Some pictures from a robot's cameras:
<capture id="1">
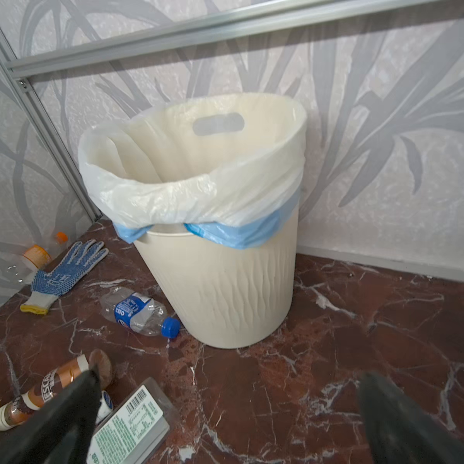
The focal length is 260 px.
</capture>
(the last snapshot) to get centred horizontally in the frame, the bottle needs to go right.
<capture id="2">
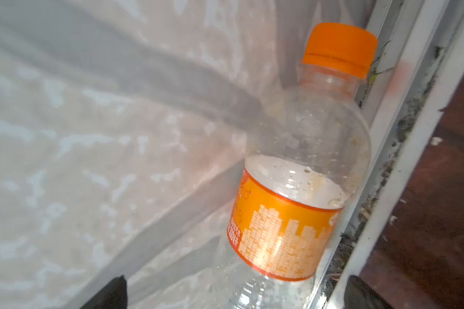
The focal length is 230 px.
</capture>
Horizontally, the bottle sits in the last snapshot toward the right.
